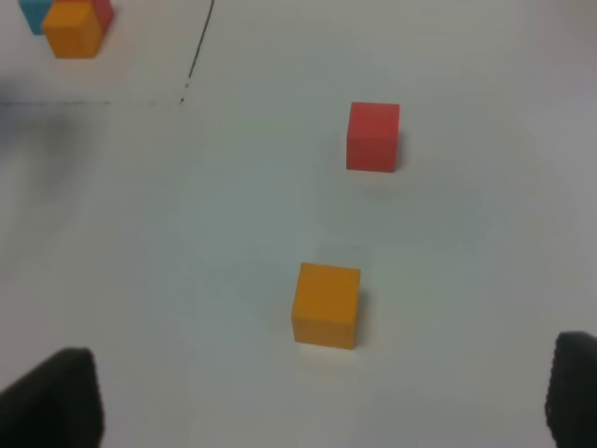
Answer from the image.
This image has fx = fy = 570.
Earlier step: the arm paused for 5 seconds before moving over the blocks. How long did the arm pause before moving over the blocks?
5 seconds

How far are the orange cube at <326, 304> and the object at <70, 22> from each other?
38.2 cm

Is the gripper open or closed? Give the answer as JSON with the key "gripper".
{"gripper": "open"}

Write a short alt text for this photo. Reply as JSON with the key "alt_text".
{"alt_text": "Wrist camera view of colored blocks on a pale surface, with dark gripper fingers at the lower edges"}

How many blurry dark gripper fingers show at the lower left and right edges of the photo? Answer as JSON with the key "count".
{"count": 2}

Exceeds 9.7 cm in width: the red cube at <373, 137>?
No

